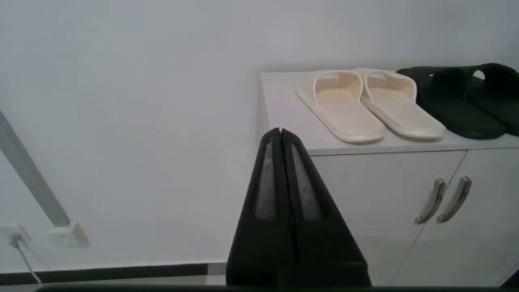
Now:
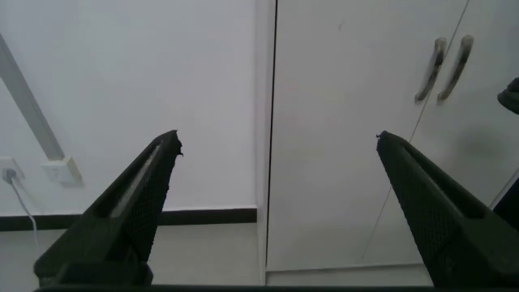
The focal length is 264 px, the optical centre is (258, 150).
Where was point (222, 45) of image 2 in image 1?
[225, 127]
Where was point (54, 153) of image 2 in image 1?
[60, 221]
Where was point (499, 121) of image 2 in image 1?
[495, 231]
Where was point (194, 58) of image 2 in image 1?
[197, 139]
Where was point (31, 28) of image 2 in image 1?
[35, 118]
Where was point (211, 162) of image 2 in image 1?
[214, 224]
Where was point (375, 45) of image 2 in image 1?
[378, 188]
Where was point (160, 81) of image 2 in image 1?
[164, 159]
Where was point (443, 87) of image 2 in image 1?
[443, 212]
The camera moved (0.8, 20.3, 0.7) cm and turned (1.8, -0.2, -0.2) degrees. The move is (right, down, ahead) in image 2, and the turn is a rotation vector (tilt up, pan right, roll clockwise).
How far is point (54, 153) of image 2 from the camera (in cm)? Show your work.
In image 1: (60, 221)
Lens distortion: small
Corrected for the turn = (60, 221) rotated by (-1.8, 0.2, 0.2) degrees = (59, 229)
Disparity in y = 229 - 153 = 76 px
Pixels from centre = 229 - 150 = 79 px
Depth = (focal length * move down - pixels from centre * move ahead) / disparity = (264 * 20.3 - 79 * 0.7) / 76 = (5359.2 - 55.3) / 76 = 5303.9 / 76 = 69.8 cm
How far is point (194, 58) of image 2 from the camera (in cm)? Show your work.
In image 1: (197, 139)
Lens distortion: small
Corrected for the turn = (197, 139) rotated by (-1.8, 0.2, 0.2) degrees = (198, 147)
Disparity in y = 147 - 58 = 89 px
Pixels from centre = 147 - 150 = -3 px
Depth = (focal length * move down - pixels from centre * move ahead) / disparity = (264 * 20.3 - (-3) * 0.7) / 89 = (5359.2 - (-2.1)) / 89 = 5361.3 / 89 = 60.2 cm
